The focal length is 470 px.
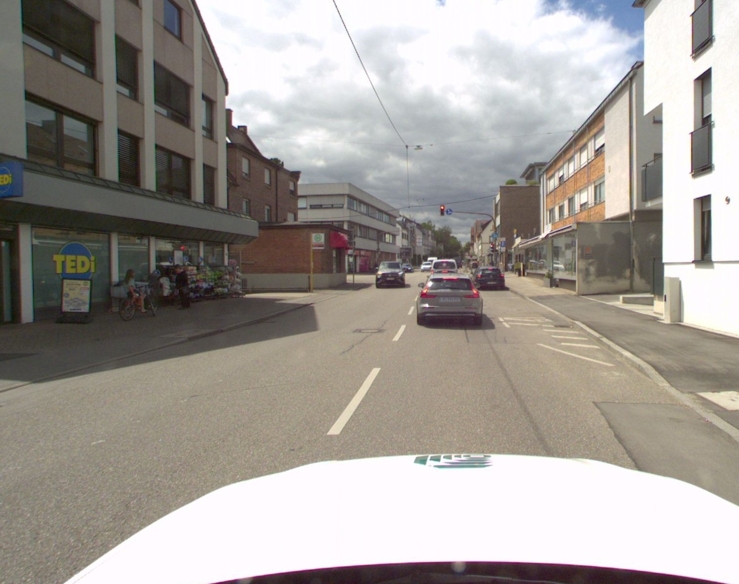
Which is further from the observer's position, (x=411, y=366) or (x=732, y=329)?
(x=732, y=329)

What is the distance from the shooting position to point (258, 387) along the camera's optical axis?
21.8 ft

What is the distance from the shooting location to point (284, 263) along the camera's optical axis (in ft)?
108

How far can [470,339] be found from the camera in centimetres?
1043

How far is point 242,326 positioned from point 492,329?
7.46 metres

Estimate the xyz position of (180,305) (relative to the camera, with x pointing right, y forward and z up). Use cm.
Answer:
(-636, 1781, -42)

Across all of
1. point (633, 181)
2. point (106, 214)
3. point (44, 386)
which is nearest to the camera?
point (44, 386)

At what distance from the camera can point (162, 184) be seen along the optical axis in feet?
64.8

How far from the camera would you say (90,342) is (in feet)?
38.4

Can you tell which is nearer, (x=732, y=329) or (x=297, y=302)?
(x=732, y=329)

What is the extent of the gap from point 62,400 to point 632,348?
8.87 meters

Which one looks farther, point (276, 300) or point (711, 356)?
point (276, 300)

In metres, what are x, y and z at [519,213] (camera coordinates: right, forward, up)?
(19.21, 57.30, 9.86)

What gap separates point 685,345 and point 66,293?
1501cm

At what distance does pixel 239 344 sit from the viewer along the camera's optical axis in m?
11.0

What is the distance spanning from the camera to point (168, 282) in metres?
17.9

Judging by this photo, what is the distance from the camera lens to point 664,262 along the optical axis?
12347 mm

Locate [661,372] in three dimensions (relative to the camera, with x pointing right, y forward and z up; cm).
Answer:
(423, 628, -116)

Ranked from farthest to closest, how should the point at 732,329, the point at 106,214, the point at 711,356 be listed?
1. the point at 106,214
2. the point at 732,329
3. the point at 711,356

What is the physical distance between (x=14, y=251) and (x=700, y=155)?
17.1 metres

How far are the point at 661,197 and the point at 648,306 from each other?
4543 millimetres

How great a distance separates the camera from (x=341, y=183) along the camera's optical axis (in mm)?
65454

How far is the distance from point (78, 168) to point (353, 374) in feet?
44.1
